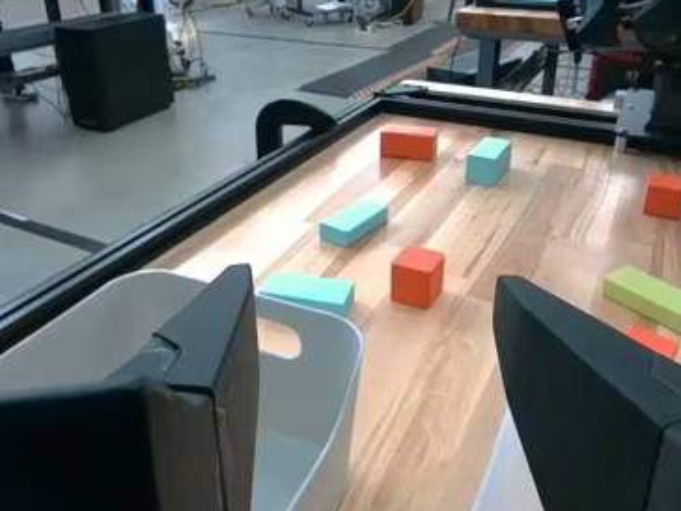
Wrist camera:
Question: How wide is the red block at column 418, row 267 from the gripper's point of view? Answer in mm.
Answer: 35 mm

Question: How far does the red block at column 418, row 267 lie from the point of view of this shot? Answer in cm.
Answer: 41.4 cm

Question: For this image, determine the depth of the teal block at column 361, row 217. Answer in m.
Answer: 0.511 m

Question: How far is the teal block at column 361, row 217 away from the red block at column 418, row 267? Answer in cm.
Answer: 10.9 cm

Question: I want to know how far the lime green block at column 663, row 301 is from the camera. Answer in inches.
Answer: 15.8 in

